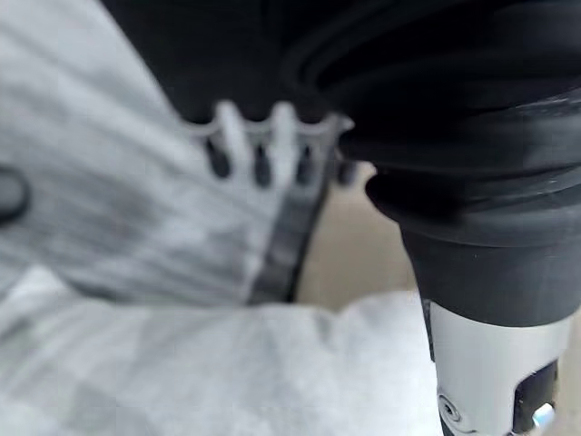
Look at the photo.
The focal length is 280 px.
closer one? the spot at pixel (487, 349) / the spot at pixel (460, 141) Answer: The spot at pixel (460, 141)
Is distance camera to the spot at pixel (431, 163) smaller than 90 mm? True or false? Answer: True
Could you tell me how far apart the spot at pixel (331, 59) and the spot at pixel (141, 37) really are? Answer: ~71 mm
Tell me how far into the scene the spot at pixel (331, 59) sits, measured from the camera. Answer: ~67 mm
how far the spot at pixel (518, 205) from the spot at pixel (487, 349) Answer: ~54 mm
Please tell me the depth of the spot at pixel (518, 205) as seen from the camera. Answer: ~67 mm
